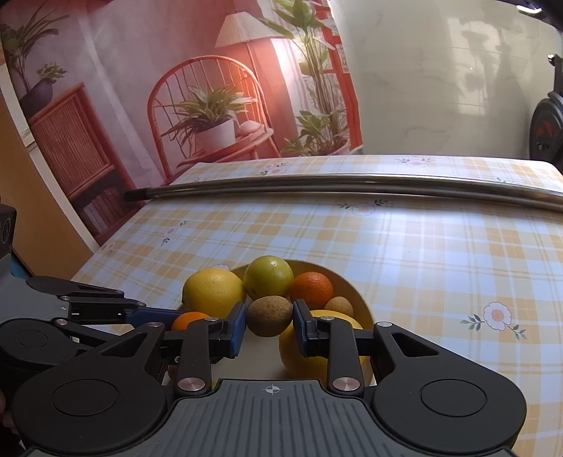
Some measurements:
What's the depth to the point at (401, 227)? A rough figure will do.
28 centimetres

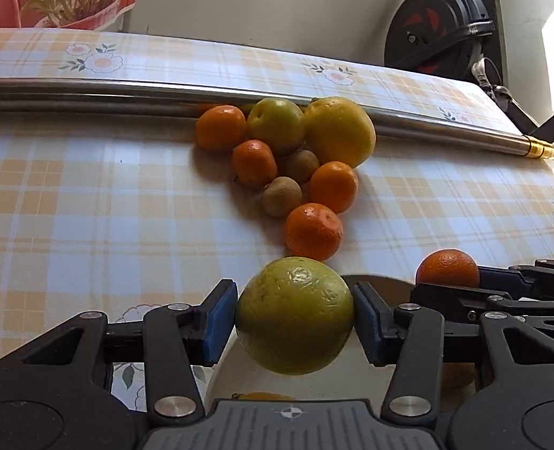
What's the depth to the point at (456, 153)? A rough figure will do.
42 centimetres

